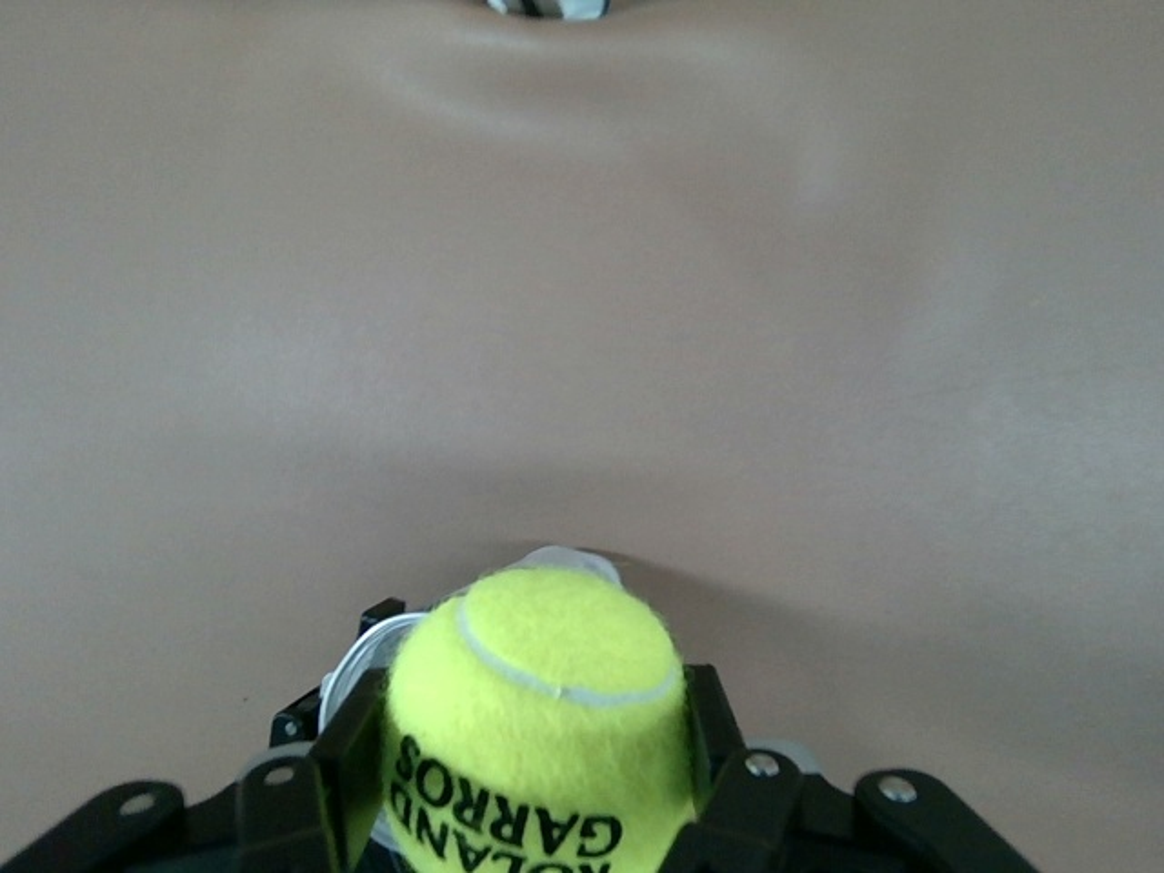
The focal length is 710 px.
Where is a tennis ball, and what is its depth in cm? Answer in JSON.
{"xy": [535, 726], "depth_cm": 11.7}
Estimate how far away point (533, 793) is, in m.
0.114
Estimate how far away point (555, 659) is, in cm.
12.5
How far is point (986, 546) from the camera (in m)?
0.369
